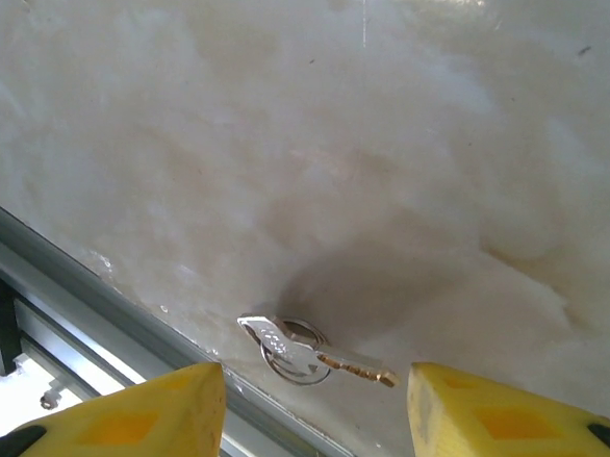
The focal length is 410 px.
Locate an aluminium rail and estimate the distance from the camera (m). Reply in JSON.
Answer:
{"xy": [53, 323], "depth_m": 0.204}

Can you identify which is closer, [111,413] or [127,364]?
[111,413]

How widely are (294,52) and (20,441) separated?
0.084 m

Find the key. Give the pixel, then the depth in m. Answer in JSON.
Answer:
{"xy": [313, 356], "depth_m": 0.112}

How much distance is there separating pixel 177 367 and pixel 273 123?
0.111 metres

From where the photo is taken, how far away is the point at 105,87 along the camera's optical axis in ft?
0.387

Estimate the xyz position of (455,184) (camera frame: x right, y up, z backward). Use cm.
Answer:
(3.0, 0.9, -8.0)

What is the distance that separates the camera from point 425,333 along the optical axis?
3.83 inches

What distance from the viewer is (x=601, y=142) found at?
66 mm

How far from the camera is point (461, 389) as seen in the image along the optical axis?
7.5 cm

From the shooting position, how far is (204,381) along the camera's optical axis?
80 millimetres

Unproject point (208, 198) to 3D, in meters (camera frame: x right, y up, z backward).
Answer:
(-0.027, 0.008, -0.115)

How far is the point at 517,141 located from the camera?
0.072 metres

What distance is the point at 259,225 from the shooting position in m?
0.110

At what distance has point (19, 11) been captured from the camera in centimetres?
12.4

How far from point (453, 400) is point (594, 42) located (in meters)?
0.063

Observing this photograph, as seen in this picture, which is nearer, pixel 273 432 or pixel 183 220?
pixel 183 220

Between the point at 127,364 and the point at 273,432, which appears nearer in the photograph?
the point at 273,432
